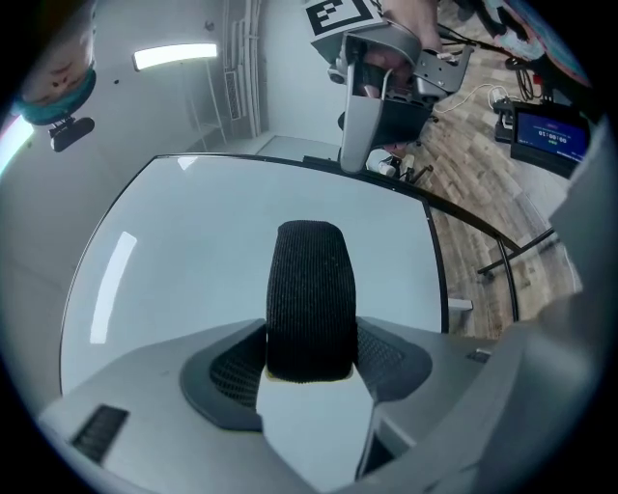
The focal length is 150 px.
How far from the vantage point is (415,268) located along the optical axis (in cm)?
21.5

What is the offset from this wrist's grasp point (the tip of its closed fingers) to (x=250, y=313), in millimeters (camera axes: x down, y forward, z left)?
(31, 56, 80)

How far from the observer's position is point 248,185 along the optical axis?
0.876 ft

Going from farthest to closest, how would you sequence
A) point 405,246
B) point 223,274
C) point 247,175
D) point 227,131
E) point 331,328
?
point 227,131 → point 247,175 → point 405,246 → point 223,274 → point 331,328

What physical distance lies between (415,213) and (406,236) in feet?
0.276

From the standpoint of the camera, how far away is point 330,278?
107 millimetres

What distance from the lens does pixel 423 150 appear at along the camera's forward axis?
1275mm

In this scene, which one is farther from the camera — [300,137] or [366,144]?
[300,137]

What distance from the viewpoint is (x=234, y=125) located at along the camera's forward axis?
2.423 m

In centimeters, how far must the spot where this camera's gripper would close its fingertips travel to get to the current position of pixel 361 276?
11.6

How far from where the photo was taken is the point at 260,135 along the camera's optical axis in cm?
263.9

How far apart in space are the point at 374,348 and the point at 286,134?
3678 mm

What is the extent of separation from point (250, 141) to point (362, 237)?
3334mm

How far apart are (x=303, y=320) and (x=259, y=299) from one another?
10.5 cm

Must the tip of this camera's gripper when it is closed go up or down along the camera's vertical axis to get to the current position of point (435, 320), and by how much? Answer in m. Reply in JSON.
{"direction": "down", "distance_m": 0.069}

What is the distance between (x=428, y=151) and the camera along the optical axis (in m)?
1.194

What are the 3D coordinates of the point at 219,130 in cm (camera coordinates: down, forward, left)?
(-231.7, 220.1, 177.2)

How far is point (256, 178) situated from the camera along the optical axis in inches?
10.95

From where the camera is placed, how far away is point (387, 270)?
210 millimetres

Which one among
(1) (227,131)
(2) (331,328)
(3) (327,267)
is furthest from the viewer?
(1) (227,131)

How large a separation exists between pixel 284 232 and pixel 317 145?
10.445 ft

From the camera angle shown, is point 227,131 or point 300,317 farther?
point 227,131

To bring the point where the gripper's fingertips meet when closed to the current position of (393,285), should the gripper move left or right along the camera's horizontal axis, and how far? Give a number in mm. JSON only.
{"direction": "right", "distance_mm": 122}

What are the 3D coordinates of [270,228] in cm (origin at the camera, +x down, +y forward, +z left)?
(-2.8, 22.6, 5.9)

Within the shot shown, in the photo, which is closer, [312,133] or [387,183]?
[387,183]

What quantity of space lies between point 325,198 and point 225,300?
23.6cm

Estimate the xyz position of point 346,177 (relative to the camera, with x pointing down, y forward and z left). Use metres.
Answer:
(-0.156, 0.306, -0.086)
